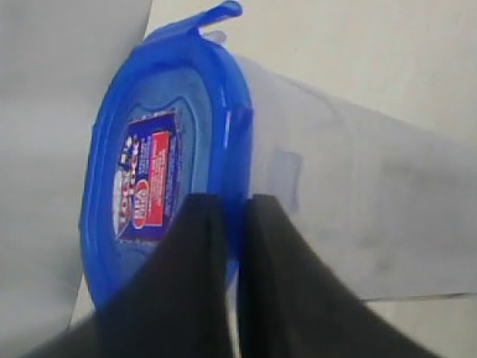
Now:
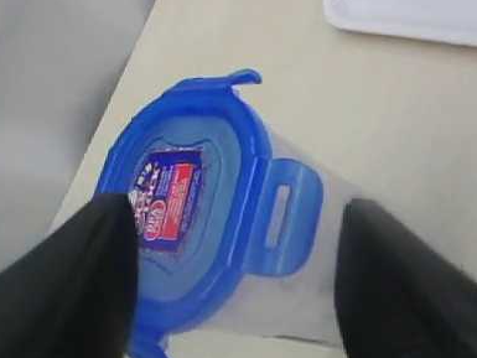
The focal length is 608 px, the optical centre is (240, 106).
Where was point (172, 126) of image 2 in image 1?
[147, 89]
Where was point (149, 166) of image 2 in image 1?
[129, 140]
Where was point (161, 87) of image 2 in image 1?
hidden
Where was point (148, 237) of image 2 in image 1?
[136, 225]
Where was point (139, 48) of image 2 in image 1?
[158, 2]
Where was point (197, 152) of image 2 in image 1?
[171, 116]
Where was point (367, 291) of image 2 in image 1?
on the gripper
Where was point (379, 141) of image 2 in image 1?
[421, 61]
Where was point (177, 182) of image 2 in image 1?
[156, 155]
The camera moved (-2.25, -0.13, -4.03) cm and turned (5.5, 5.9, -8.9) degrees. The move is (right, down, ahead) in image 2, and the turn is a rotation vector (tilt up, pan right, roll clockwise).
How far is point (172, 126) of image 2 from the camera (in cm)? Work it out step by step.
In image 1: (147, 89)
Lens distortion: small
Corrected for the turn = (147, 89) rotated by (-5.5, -5.9, 8.9) degrees = (81, 128)
Disparity in x = 81 - 172 = -91 px
Pixels from centre = 81 - 240 = -159 px
Depth = (focal length * move right - pixels from centre * move ahead) / disparity = (608 * (-2.25) - (-159) * (-4.03)) / (-91) = (-1368 - 640.77) / (-91) = -2008.77 / (-91) = 22.1 cm
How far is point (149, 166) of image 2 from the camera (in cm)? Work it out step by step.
In image 1: (129, 140)
Lens distortion: small
Corrected for the turn = (129, 140) rotated by (-5.5, -5.9, 8.9) degrees = (53, 177)
Disparity in x = 53 - 149 = -96 px
Pixels from centre = 53 - 240 = -187 px
Depth = (focal length * move right - pixels from centre * move ahead) / disparity = (608 * (-2.25) - (-187) * (-4.03)) / (-96) = (-1368 - 753.61) / (-96) = -2121.61 / (-96) = 22.1 cm
